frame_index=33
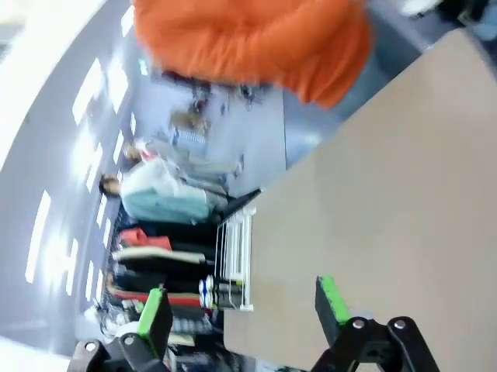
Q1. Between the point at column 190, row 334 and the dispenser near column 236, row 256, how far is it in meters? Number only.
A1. 1.32

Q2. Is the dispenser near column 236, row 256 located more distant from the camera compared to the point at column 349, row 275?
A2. Yes.

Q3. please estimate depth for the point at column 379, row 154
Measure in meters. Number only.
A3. 0.55

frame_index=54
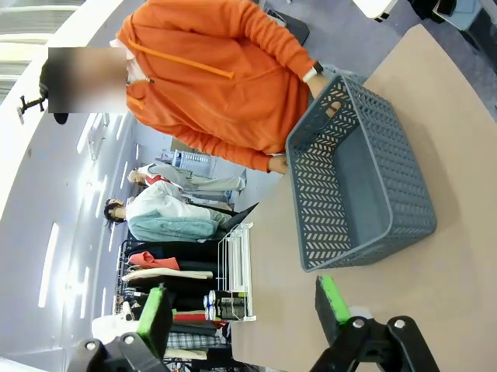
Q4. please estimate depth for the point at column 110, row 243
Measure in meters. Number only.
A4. 4.81

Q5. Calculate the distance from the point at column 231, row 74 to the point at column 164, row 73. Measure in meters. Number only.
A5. 0.17

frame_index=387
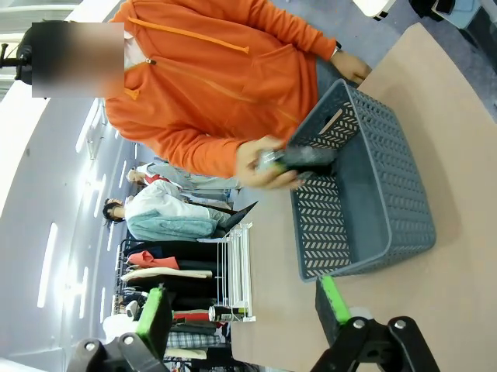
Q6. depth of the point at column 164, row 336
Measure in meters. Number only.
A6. 0.11

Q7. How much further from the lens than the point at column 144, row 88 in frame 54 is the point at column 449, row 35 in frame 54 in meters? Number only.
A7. 0.29

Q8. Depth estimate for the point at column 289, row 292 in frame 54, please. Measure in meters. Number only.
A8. 0.78

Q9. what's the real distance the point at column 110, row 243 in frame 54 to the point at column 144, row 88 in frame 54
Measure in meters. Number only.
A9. 4.94

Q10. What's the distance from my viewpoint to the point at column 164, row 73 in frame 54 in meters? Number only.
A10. 0.64

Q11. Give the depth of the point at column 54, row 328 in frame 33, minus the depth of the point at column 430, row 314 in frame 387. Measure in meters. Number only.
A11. 2.73

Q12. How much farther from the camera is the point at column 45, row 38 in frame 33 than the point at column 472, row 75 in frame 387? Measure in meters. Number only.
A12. 1.28

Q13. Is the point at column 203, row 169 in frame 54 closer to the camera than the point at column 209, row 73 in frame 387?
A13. No.

